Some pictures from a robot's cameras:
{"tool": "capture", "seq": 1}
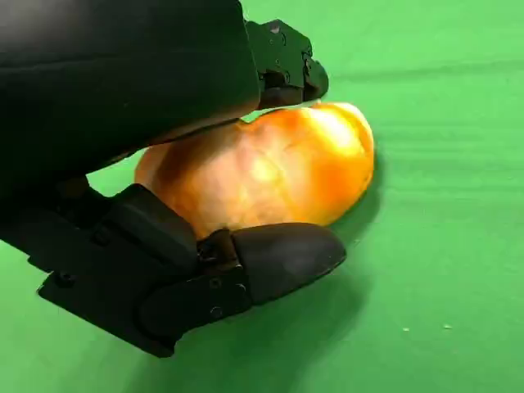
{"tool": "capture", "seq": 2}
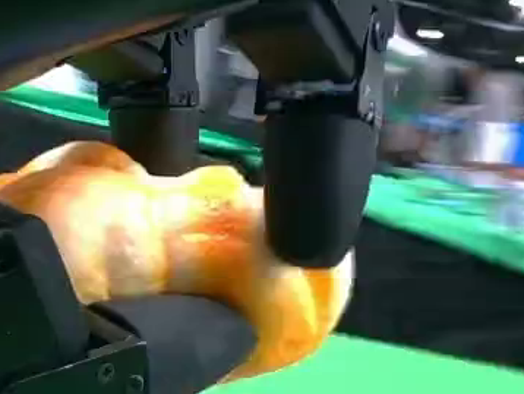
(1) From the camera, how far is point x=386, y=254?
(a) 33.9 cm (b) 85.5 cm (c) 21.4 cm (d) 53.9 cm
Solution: (b)
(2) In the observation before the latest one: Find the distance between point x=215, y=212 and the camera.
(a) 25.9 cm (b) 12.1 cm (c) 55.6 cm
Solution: (b)
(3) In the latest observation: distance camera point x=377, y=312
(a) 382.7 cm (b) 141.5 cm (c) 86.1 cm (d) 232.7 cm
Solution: (c)
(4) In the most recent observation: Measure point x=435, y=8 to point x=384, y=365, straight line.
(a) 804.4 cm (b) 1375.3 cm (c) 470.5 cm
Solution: (c)
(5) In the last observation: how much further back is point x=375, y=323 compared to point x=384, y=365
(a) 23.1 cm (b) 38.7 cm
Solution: (b)
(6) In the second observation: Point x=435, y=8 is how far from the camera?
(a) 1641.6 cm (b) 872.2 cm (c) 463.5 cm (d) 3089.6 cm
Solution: (c)
